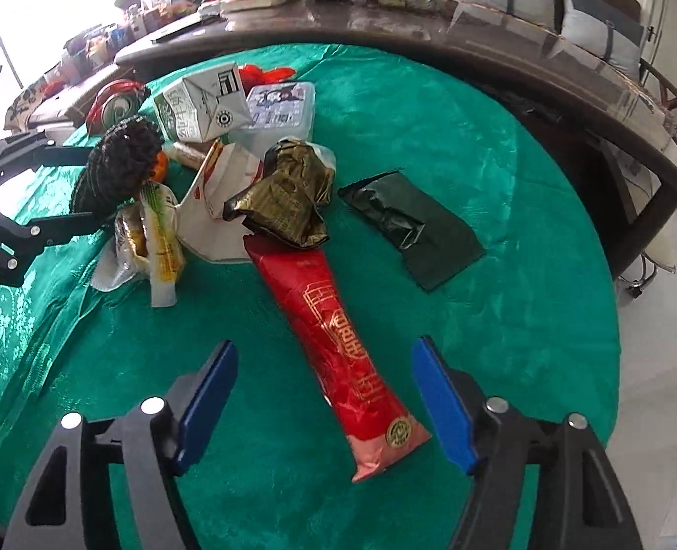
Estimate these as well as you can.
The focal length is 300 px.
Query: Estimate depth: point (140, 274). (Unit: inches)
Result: 5.3
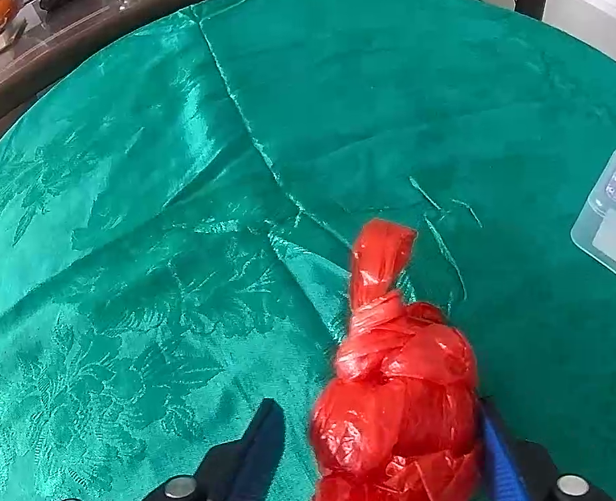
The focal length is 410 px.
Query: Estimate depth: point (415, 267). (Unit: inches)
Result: 6.3
